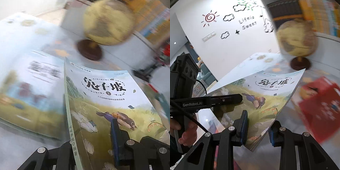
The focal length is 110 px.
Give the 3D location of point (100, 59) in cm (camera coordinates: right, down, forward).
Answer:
(6.6, -11.5, 47.4)

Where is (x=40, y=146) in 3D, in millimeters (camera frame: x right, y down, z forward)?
(-100, 124, 184)

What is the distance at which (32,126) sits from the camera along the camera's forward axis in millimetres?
192

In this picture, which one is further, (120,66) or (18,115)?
(120,66)

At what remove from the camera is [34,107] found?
0.211 m

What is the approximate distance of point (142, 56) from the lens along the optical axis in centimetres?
53.1

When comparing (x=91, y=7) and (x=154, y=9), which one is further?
(x=154, y=9)

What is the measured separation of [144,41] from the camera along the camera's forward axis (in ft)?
1.526

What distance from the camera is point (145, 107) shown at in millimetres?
167

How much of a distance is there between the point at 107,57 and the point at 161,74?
389 millimetres

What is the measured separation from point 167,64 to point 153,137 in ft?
1.845

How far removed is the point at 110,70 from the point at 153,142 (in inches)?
15.25

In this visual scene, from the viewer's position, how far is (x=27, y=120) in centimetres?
19.2

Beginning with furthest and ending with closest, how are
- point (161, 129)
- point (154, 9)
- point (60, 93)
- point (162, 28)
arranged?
point (162, 28) → point (154, 9) → point (60, 93) → point (161, 129)

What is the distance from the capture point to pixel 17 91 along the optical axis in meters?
0.212

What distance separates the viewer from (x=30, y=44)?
347 millimetres

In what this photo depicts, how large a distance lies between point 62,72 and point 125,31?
24.3 centimetres

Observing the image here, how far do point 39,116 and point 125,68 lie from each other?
494mm

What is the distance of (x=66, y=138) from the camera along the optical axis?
22.1 centimetres

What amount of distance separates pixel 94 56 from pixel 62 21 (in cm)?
27.3

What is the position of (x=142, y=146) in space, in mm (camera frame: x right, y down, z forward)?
(45, 50, 66)

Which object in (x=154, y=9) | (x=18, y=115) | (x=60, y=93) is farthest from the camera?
(x=154, y=9)

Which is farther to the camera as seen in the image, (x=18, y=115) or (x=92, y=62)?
(x=92, y=62)
